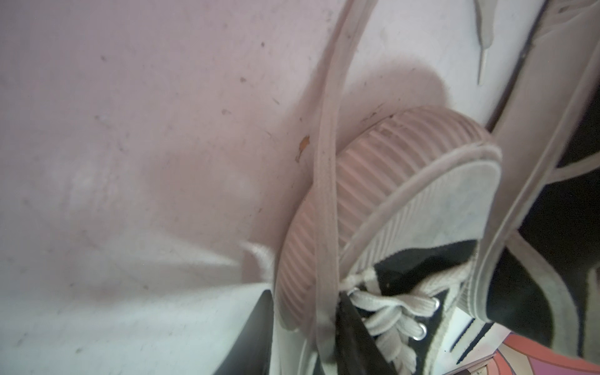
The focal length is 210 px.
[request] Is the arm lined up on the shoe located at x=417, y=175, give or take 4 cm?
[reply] No.
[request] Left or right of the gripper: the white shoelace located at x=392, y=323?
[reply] right
